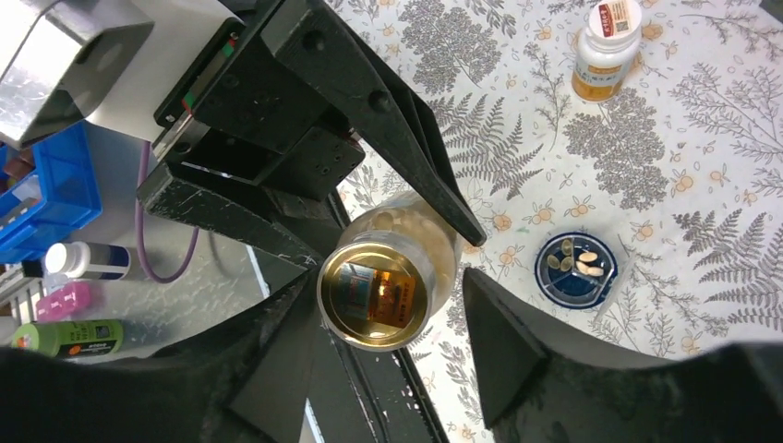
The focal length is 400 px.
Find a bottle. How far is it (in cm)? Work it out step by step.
Pixel: (610, 39)
Opposite edges: (578, 42), (635, 57)
Span in pixels = √((635 − 578)² + (57 − 42)²) = 59 px
True span ≈ 5.0 cm
Depth = focal length × true span ÷ span in pixels = 400 × 5.0 ÷ 59 = 33.9 cm
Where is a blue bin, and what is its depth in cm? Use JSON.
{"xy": [69, 208], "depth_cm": 58.9}
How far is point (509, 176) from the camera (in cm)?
43.6
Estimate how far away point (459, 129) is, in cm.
46.3
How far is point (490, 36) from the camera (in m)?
0.470
